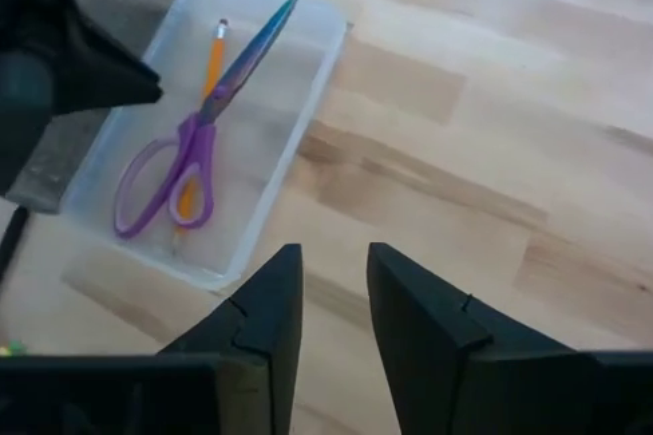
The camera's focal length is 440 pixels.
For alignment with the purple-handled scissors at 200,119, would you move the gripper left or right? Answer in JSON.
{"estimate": "left"}
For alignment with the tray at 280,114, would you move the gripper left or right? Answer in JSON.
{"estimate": "left"}
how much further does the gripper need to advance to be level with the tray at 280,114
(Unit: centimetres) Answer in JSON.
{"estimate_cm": 23.9}
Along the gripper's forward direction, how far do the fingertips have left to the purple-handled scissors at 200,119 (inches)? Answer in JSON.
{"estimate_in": 9.3}
